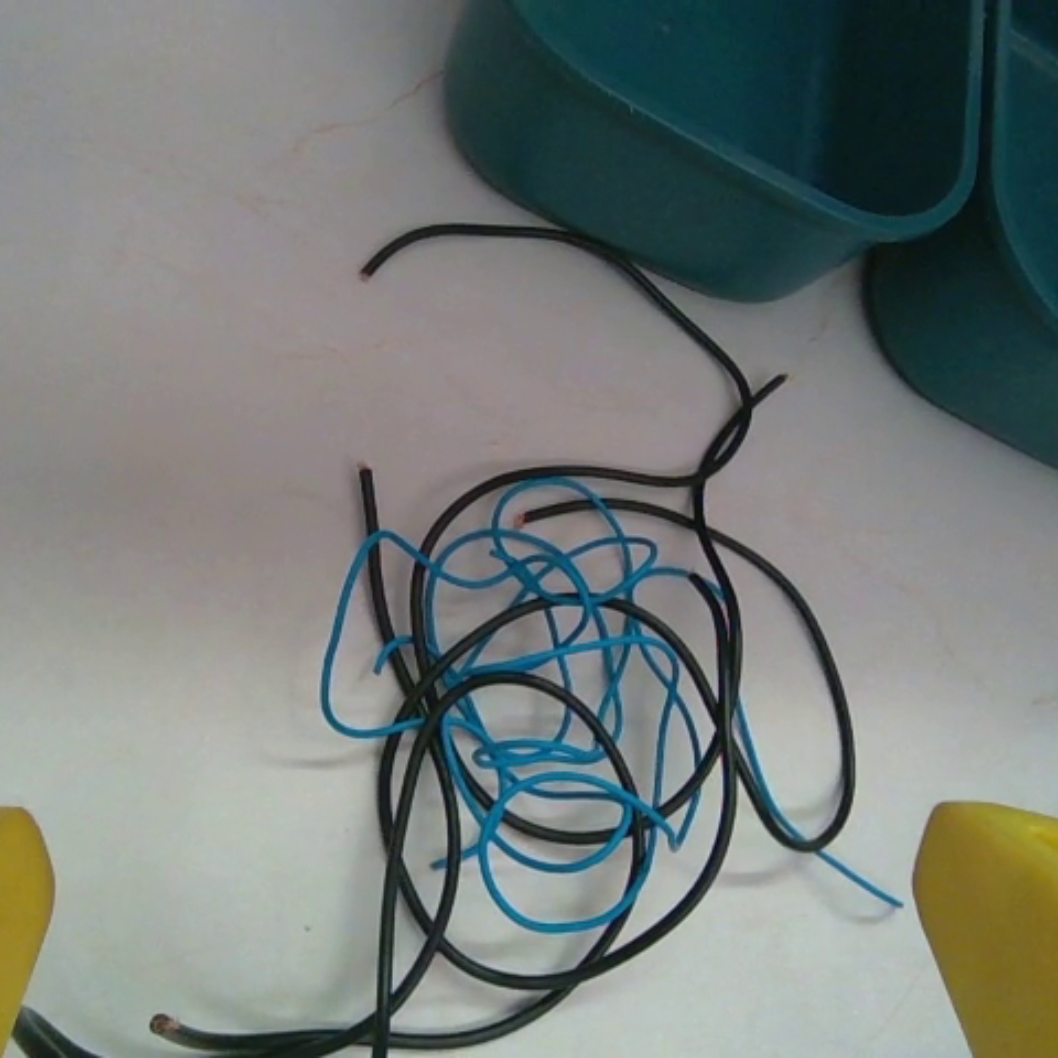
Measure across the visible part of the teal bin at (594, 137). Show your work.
Actual size ≈ 15.4 cm
Edge pixels: (461, 150), (977, 150)
Size in pixels = 977 - 461 = 516 px
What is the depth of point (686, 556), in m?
0.260
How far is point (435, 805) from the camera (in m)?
0.214
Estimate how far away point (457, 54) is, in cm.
25.0
